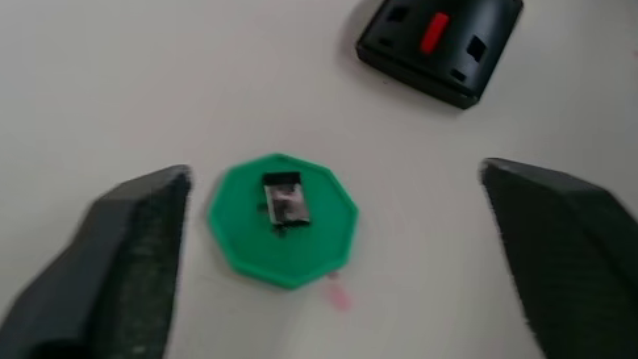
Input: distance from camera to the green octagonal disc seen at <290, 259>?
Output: The green octagonal disc seen at <290, 259> sits about 6.2 in away.
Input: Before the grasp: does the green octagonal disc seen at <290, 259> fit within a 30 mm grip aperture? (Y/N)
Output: N
